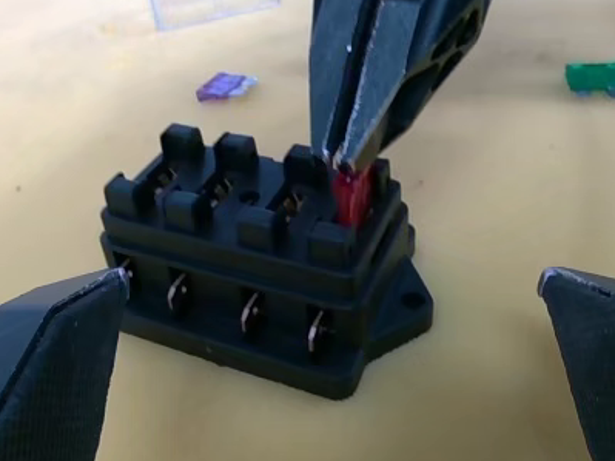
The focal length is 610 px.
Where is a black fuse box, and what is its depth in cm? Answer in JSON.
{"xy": [248, 276], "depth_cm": 12.7}
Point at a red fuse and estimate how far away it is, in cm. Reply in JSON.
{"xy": [350, 187], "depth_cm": 11.9}
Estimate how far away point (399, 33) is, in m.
0.107
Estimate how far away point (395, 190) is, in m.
0.131
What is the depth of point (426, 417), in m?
0.117
